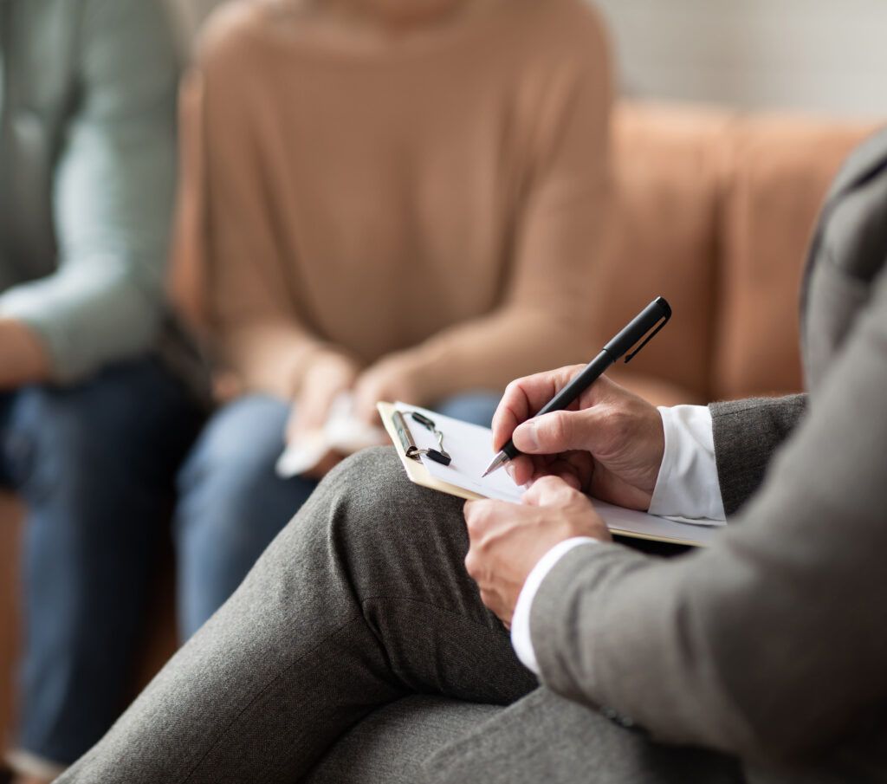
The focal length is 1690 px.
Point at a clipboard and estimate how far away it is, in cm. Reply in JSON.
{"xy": [607, 512], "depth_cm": 115.2}
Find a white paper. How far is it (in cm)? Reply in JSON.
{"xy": [501, 485], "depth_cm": 115.9}
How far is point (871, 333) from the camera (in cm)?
90.7
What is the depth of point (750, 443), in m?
1.173
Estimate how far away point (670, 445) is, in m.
1.172
